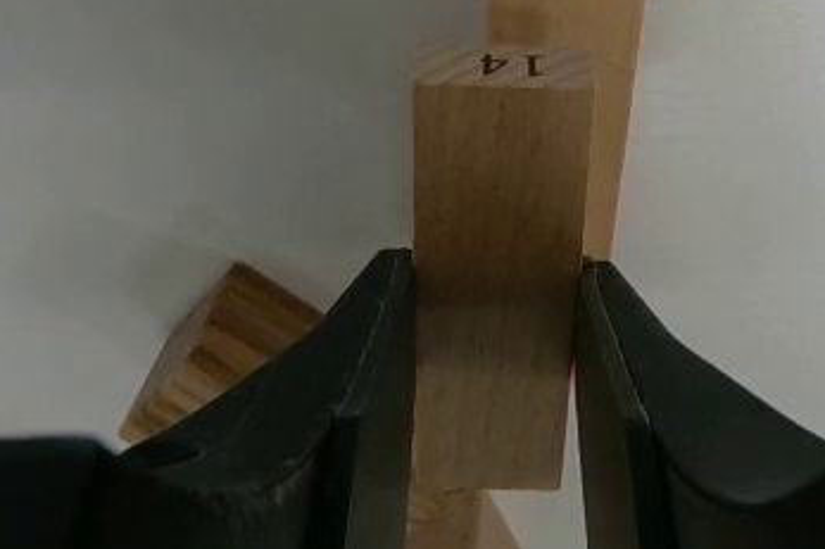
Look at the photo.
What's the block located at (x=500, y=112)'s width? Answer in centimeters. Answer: 2.3 centimeters
